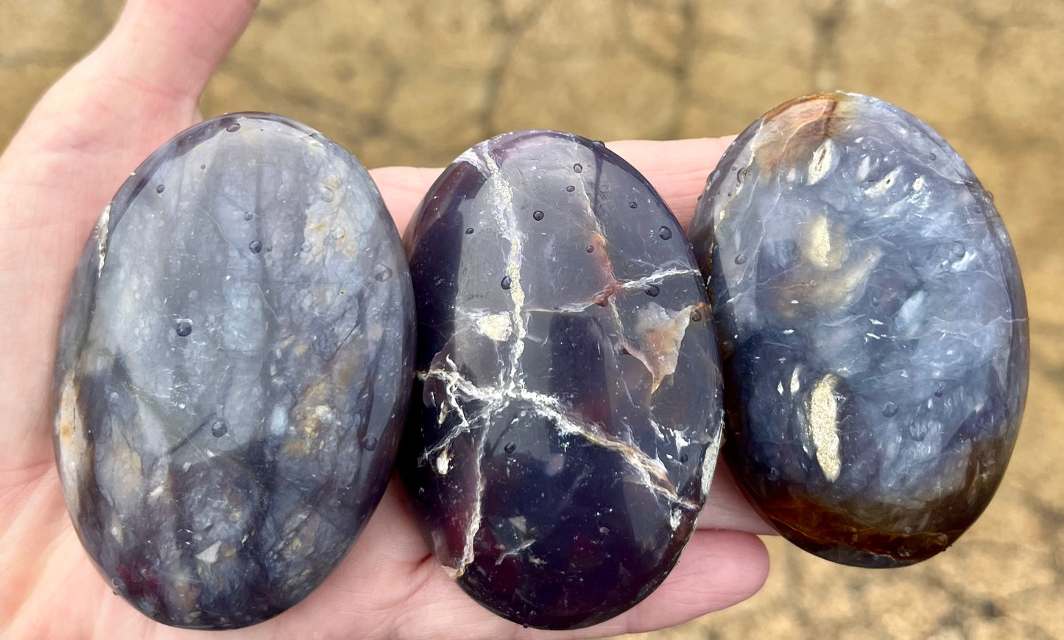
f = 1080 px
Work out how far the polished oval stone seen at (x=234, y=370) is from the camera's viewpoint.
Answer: 14.9 centimeters
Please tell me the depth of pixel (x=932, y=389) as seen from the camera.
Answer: 16.2 centimeters
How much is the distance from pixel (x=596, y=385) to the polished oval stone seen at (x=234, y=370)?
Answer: 5.1 centimeters
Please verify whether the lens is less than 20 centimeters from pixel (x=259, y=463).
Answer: Yes
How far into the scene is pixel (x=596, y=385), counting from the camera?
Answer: 15.6 centimeters
